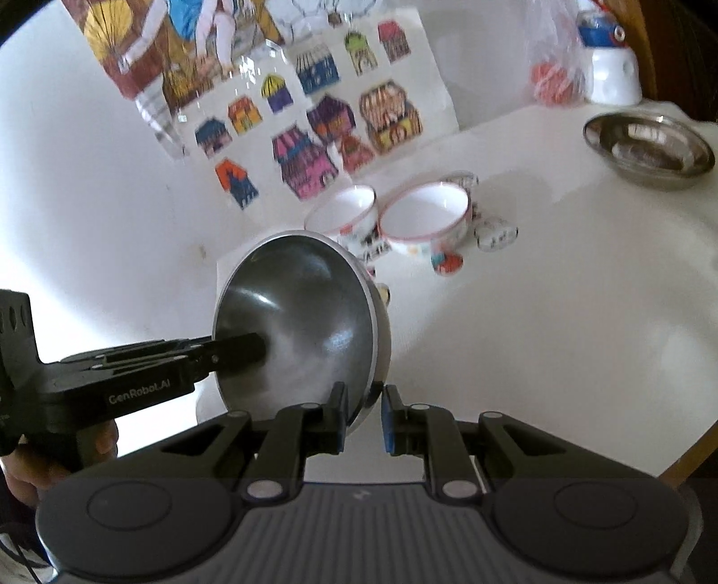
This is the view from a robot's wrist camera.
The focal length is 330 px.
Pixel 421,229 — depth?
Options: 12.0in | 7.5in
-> 12.0in
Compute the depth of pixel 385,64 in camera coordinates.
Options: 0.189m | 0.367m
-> 0.367m
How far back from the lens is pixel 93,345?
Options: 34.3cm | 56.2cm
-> 56.2cm
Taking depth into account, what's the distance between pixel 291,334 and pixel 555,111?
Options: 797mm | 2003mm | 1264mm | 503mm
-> 503mm
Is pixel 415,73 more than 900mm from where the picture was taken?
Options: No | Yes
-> No
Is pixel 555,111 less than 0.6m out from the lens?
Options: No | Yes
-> Yes
